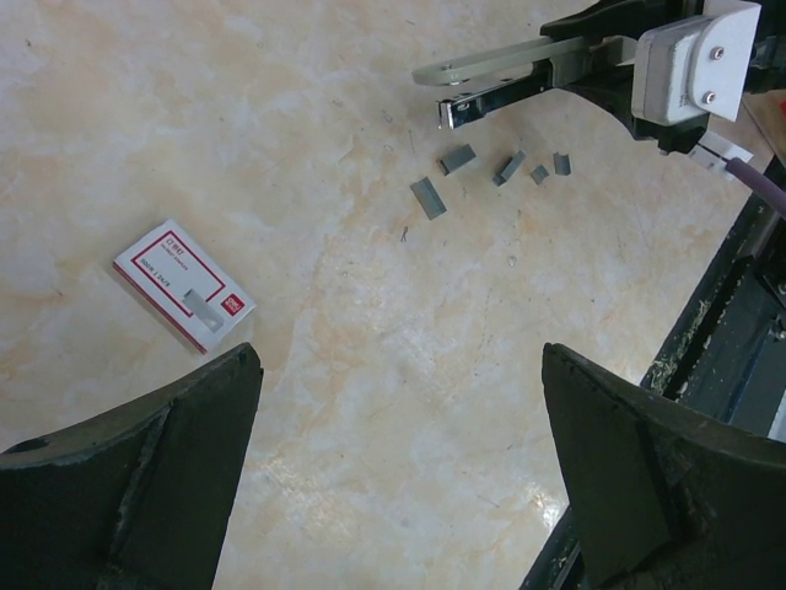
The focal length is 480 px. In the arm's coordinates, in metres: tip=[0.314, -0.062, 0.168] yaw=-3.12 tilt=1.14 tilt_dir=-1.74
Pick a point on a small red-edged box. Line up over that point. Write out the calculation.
Small red-edged box: pixel (173, 273)
Where the gripper would land: (307, 382)
Error right in the image ≈ -0.079 m
Error up in the image ≈ 0.056 m
Image right, in the arm's axes = (cos(yaw), sin(yaw)) = (cos(-3.12), sin(-3.12)) = (-1.000, -0.022)
Image up, in the arm's axes = (-sin(yaw), cos(yaw)) = (0.022, -1.000)
Move = error right * image right + error up * image up = -0.079 * (-1.000, -0.022) + 0.056 * (0.022, -1.000) = (0.080, -0.054) m
Goal = tip + move = (0.314, -0.062) + (0.080, -0.054) = (0.394, -0.116) m
Length of the move = sqrt(0.080^2 + (-0.054)^2) = 0.097 m
Lined up already (within 0.02 m)? 0.097 >= 0.02, so no
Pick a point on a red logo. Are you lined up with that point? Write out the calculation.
Red logo: pixel (230, 304)
Where the gripper would land: (307, 382)
Error right in the image ≈ -0.048 m
Error up in the image ≈ 0.042 m
Image right, in the arm's axes = (cos(yaw), sin(yaw)) = (cos(-3.12), sin(-3.12)) = (-1.000, -0.022)
Image up, in the arm's axes = (-sin(yaw), cos(yaw)) = (0.022, -1.000)
Move = error right * image right + error up * image up = -0.048 * (-1.000, -0.022) + 0.042 * (0.022, -1.000) = (0.049, -0.041) m
Goal = tip + move = (0.314, -0.062) + (0.049, -0.041) = (0.363, -0.103) m
Length of the move = sqrt(0.049^2 + (-0.041)^2) = 0.064 m
Lined up (within 0.02 m)? 0.064 >= 0.02, so no
